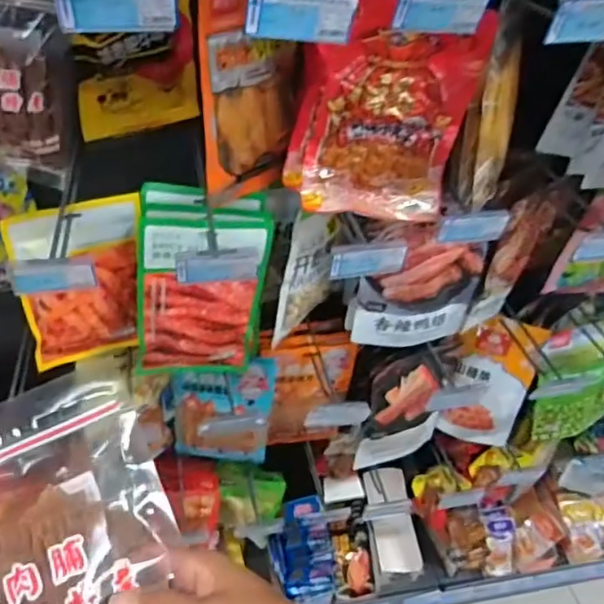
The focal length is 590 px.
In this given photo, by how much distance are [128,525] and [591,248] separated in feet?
2.01

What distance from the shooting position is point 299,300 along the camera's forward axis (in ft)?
2.71

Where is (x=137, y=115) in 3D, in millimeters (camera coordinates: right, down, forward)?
(-226, -256, 781)

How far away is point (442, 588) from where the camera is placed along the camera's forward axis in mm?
1303

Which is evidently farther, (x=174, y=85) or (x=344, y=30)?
(x=174, y=85)

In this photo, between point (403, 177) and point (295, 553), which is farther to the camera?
point (295, 553)

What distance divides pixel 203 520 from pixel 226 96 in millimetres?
775

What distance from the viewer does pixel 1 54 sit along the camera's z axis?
0.57 metres

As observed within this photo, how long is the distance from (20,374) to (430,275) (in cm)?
60.2

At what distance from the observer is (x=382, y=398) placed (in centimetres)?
98.8

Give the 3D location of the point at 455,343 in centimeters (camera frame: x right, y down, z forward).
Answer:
(26.1, 7.0, 102.7)

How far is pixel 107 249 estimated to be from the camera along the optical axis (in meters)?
0.72

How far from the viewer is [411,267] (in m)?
0.83

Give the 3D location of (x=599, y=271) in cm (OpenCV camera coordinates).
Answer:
(50.6, -5.4, 103.1)

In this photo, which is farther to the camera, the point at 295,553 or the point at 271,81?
the point at 295,553

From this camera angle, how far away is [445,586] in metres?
1.31

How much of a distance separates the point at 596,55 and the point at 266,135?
0.45 metres

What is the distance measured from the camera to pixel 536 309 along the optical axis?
3.445 ft

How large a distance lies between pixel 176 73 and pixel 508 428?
83.2cm

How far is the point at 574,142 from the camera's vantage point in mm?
816

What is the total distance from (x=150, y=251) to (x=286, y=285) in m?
0.19

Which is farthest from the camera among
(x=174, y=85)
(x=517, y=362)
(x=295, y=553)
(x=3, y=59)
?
(x=295, y=553)

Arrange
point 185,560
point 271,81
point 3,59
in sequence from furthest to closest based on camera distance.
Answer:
point 271,81
point 3,59
point 185,560
